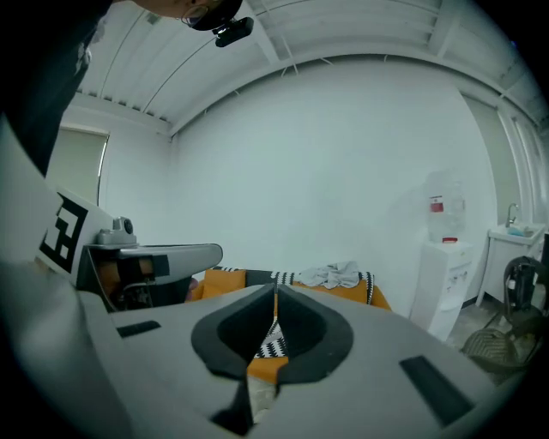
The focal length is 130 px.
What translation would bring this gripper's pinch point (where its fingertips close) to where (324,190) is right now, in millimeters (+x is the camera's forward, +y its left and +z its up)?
(828, -376, 278)

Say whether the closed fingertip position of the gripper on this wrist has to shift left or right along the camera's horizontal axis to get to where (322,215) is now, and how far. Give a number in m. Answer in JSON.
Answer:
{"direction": "right", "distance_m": 0.356}

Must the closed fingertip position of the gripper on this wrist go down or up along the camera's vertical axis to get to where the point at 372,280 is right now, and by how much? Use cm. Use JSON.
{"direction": "down", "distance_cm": 38.4}

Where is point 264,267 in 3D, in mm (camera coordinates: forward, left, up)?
(1154, 106, -441)

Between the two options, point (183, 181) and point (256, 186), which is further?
point (183, 181)

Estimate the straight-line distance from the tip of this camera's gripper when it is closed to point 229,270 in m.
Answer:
1.368

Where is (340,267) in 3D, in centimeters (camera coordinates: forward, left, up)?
(78.4, -42.7, -31.7)

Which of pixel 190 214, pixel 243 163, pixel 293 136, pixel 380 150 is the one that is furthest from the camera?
pixel 190 214

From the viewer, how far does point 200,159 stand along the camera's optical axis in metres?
1.472

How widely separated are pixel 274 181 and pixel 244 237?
595 millimetres

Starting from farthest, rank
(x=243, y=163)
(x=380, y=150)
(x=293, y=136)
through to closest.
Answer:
1. (x=243, y=163)
2. (x=293, y=136)
3. (x=380, y=150)

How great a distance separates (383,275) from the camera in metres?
0.771

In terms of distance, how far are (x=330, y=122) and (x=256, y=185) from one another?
2.793 ft

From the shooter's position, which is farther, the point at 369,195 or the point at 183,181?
the point at 183,181

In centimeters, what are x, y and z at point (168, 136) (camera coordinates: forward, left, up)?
(161.7, 185.8, 144.9)

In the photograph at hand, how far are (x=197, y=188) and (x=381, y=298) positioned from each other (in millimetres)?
2117

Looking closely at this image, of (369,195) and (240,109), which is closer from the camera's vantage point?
(369,195)

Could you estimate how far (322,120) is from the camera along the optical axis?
905 mm

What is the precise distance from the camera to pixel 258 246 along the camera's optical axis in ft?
3.833

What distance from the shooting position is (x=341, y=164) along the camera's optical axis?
0.875m

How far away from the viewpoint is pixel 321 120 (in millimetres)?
908

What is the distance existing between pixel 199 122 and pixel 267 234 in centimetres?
199.6

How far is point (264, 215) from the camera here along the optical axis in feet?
3.716

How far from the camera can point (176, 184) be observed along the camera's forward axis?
5.657 feet

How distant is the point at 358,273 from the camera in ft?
2.516

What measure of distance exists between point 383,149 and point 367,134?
171mm

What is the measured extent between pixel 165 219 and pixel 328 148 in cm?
241.3
